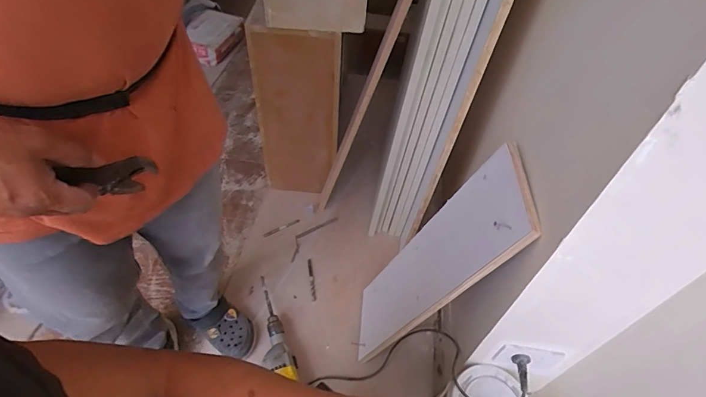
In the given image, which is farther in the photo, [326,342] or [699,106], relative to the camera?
[326,342]

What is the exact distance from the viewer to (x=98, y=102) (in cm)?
39.9

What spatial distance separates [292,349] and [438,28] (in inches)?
32.31

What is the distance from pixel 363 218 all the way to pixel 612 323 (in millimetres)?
808

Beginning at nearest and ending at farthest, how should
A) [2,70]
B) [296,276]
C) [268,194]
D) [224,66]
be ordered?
[2,70] → [296,276] → [268,194] → [224,66]

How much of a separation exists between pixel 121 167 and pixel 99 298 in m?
0.272

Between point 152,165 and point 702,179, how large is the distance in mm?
579

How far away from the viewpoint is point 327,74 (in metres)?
1.046

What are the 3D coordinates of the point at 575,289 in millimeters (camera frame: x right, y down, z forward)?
(339, 139, 586)

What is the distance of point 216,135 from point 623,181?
508 millimetres

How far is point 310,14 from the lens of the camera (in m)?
0.915

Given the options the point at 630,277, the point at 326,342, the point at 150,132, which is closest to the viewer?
the point at 150,132

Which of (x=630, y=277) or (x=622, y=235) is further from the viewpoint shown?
(x=630, y=277)

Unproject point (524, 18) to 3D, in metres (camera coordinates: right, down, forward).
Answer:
(0.356, -0.375, 0.797)

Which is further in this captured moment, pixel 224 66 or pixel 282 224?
pixel 224 66

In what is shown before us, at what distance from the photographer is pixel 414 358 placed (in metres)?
1.028

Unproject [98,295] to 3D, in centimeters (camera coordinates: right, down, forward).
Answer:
(-36.6, 13.9, 55.3)

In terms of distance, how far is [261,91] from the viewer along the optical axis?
1.114 metres

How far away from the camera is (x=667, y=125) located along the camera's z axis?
14.46 inches

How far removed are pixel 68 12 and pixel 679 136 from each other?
56.7 cm

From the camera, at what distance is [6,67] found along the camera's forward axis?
1.096 ft

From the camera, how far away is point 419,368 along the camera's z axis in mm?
1013

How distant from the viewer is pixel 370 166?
4.995 ft
